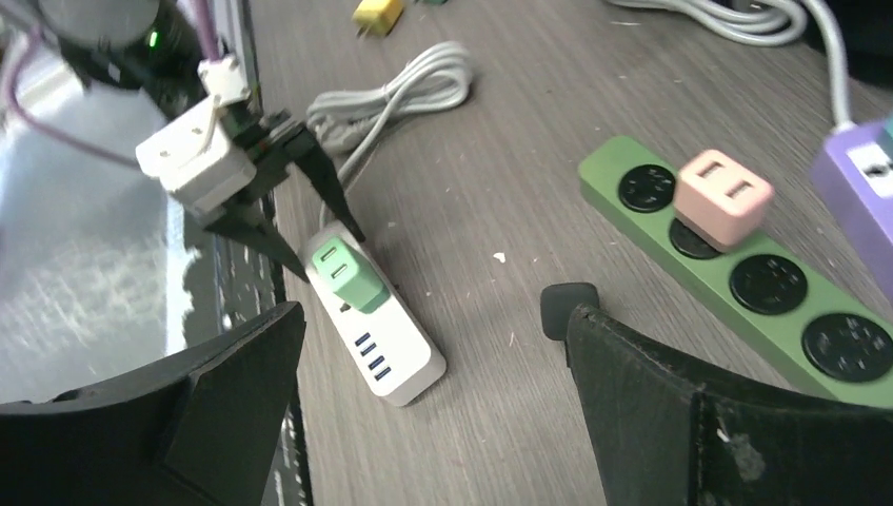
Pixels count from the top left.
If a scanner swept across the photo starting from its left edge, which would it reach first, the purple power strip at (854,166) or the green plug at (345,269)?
the green plug
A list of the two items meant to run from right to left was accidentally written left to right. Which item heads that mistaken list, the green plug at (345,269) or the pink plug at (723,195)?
the green plug
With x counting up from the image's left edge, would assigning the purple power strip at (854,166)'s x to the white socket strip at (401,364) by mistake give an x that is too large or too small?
too large
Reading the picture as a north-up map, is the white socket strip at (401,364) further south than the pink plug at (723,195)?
yes
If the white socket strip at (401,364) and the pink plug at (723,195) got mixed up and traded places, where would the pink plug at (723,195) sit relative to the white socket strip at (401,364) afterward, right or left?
left
